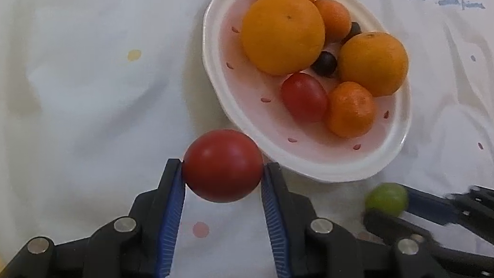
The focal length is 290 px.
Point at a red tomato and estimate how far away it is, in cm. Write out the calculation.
Position in the image: (224, 160)
Opposite edges: (182, 165), (262, 165)
Apparent size = 262 - 182 = 80 px
True size ~ 3.1 cm
Distance = focal length * true size / apparent size = 290 * 3.1 / 80 = 11.2 cm
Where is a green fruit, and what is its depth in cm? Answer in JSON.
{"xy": [388, 197], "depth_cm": 17.3}
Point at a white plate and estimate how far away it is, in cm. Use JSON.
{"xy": [309, 150], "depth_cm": 20.6}
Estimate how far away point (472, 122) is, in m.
0.255
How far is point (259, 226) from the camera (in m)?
0.178
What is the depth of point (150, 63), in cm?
19.7
